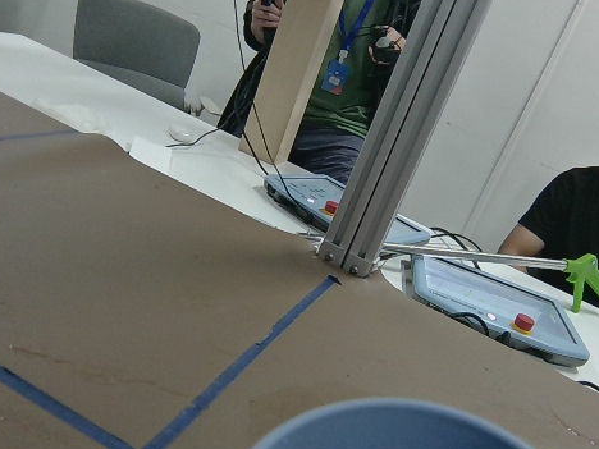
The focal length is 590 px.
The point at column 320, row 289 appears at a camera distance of 61.2 cm.
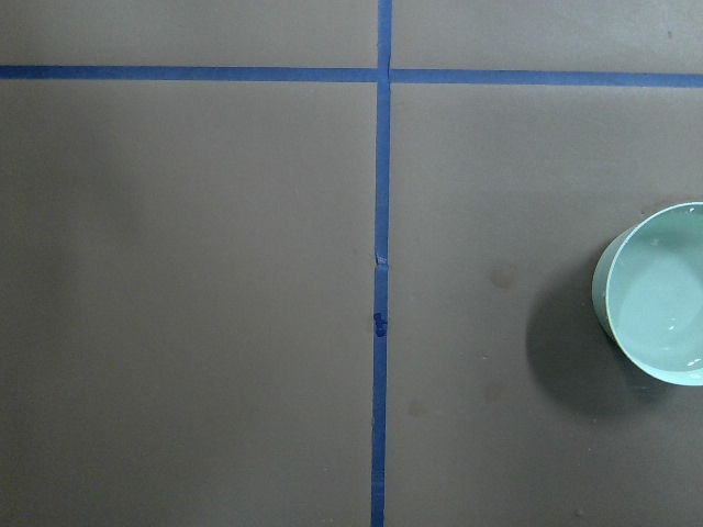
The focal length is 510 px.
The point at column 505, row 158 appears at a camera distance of 36.8 cm.
